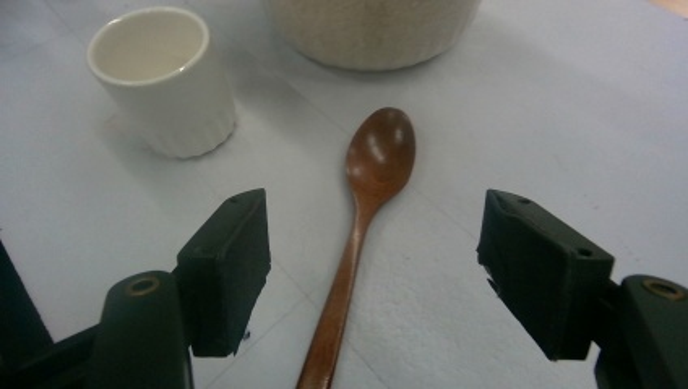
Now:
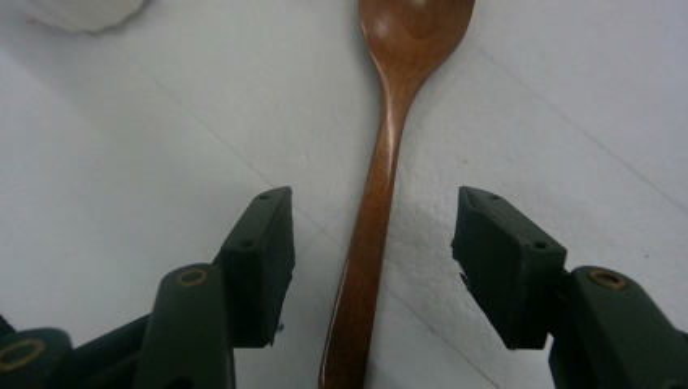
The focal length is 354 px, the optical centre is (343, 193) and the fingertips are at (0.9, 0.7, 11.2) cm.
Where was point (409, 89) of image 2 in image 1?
[372, 209]
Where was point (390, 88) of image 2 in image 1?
[359, 207]
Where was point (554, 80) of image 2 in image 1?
[465, 213]
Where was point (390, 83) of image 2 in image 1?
[360, 204]
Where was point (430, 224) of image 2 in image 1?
[382, 299]
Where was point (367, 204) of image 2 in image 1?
[339, 276]
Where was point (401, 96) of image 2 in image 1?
[366, 212]
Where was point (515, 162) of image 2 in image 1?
[440, 262]
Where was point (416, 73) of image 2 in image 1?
[377, 200]
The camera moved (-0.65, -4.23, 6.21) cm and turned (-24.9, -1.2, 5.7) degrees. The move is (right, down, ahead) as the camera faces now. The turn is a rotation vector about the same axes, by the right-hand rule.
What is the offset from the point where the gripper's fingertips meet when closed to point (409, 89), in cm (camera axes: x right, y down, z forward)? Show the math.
In image 1: (372, 209)
Lens distortion: small
With the camera's turn undone = (372, 209) rotated by (24.9, 1.2, -5.7) degrees = (376, 44)
Disparity in y = 44 - 89 = -45 px
Pixels from centre = 44 - 193 = -149 px
Depth = (focal length × move down - pixels from centre × move ahead) / disparity = (354 × (-4.23) - (-149) × 6.21) / (-45) = (-1497.42 - (-925.29)) / (-45) = -572.13 / (-45) = 12.7 cm
Right of the camera = (x - centre x) × depth / focal length = (409 - 343) × 12.7 / 354 = 2.4 cm
Down from the camera = (y - centre y) × depth / focal length = (89 - 193) × 12.7 / 354 = -3.7 cm
From the fingertips = (right, down, depth) - fingertips = (2.4, -3.7, 12.7) - (0.9, 0.7, 11.2) = (1.5, -4.4, 1.5) cm
Between the fingers? no
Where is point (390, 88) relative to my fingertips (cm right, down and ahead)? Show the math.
In image 1: (359, 207)
Lens distortion: small
With the camera's turn undone = (359, 207) rotated by (24.9, 1.2, -5.7) degrees = (361, 43)
Disparity in y = 43 - 88 = -45 px
Pixels from centre = 43 - 193 = -150 px
Depth = (focal length × move down - pixels from centre × move ahead) / disparity = (354 × (-4.23) - (-150) × 6.21) / (-45) = (-1497.42 - (-931.5)) / (-45) = -565.92 / (-45) = 12.6 cm
Right of the camera = (x - centre x) × depth / focal length = (390 - 343) × 12.6 / 354 = 1.7 cm
Down from the camera = (y - centre y) × depth / focal length = (88 - 193) × 12.6 / 354 = -3.7 cm
From the fingertips = (right, down, depth) - fingertips = (1.7, -3.7, 12.6) - (0.9, 0.7, 11.2) = (0.8, -4.4, 1.4) cm
Between the fingers? no
